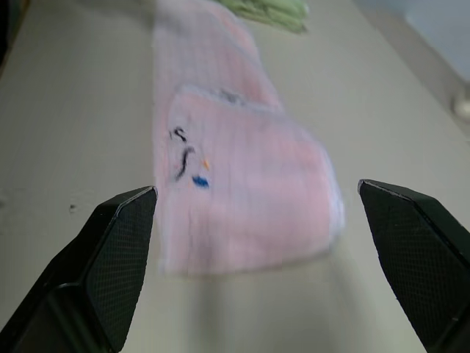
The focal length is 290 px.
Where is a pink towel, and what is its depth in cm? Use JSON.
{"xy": [250, 198], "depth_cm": 20.6}
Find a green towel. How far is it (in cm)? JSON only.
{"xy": [284, 14], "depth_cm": 43.0}
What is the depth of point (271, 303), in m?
0.178
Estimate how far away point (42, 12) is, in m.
0.276
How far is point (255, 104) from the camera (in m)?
0.280
